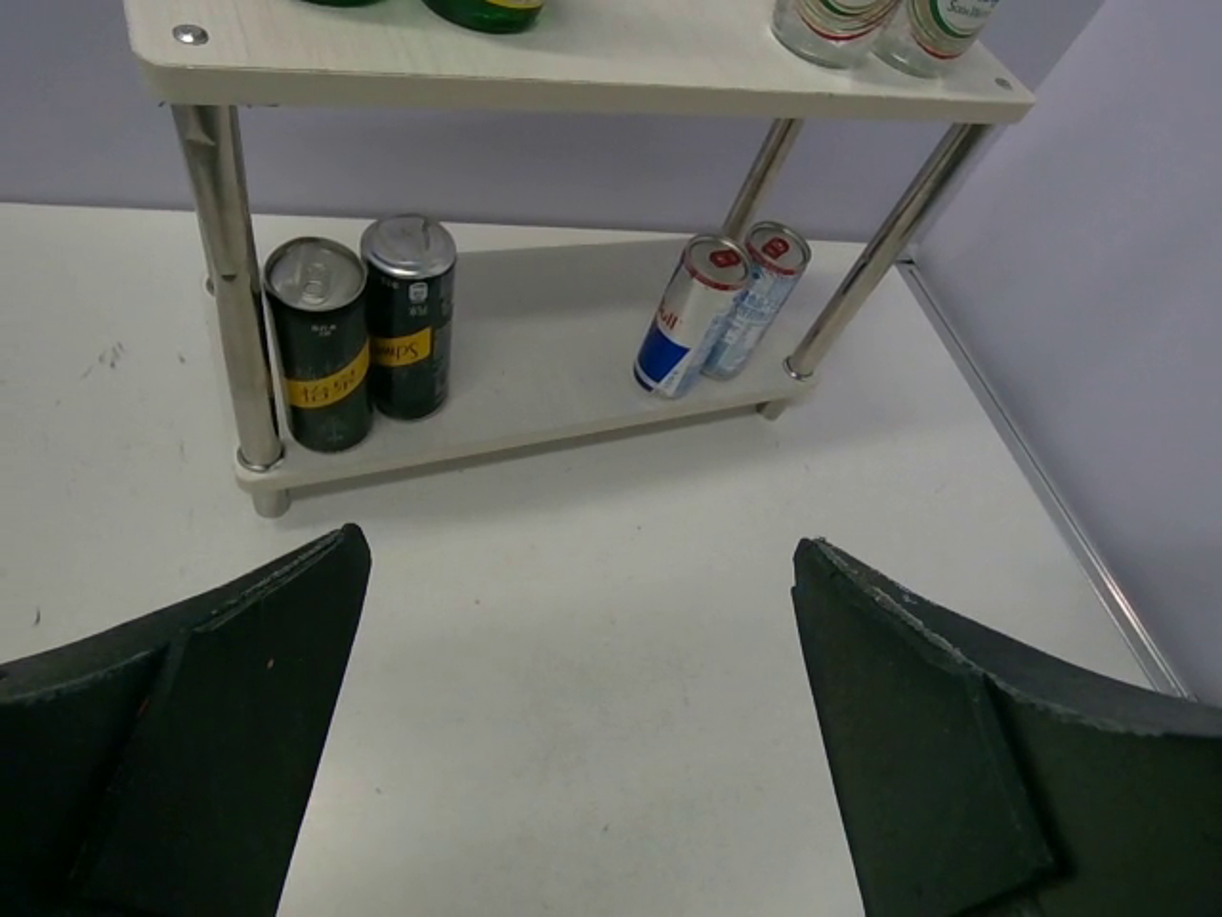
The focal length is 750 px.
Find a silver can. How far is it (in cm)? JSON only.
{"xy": [778, 253], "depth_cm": 55.7}
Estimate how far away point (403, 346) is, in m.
0.47
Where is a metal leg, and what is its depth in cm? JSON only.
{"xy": [944, 163], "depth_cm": 50.6}
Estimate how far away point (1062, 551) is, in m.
0.75
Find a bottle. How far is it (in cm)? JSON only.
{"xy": [930, 33], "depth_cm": 41.2}
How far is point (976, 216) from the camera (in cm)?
91.8
